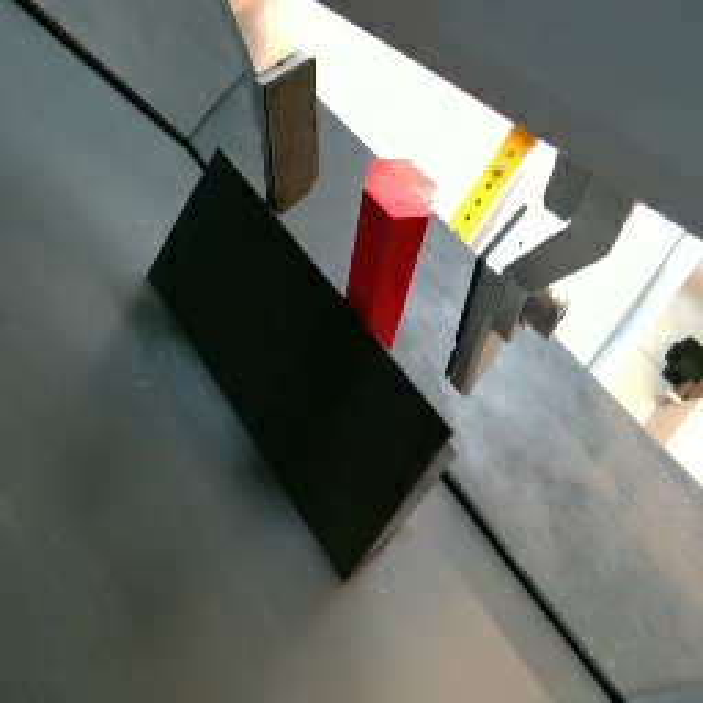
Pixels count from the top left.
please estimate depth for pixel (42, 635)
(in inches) 2.4 in
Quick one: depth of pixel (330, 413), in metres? 0.139 m
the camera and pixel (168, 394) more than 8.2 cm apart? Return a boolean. true
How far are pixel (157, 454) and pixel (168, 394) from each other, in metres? 0.024 m
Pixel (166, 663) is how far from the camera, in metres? 0.072 m
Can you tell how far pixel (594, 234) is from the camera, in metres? 0.086 m
